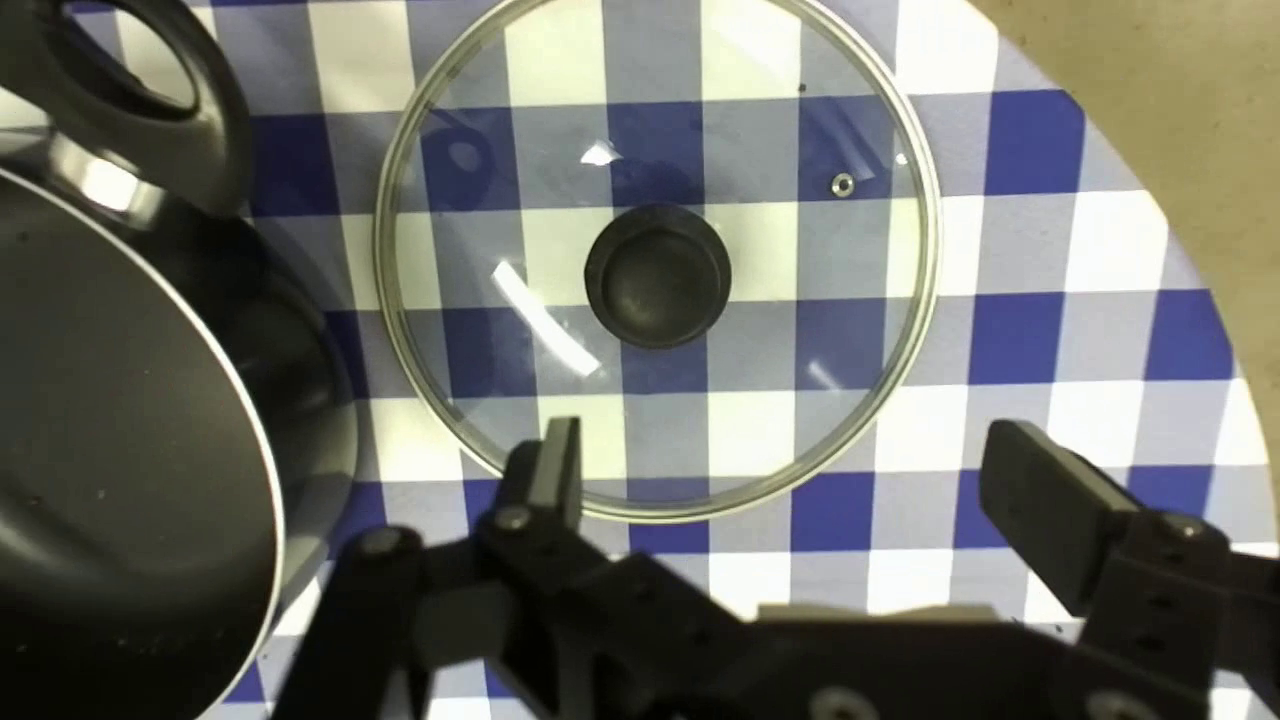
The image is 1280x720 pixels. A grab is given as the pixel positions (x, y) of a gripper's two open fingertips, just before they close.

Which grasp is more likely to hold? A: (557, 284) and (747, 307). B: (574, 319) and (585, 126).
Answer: A

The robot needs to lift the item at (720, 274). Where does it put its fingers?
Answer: [[561, 275], [750, 269]]

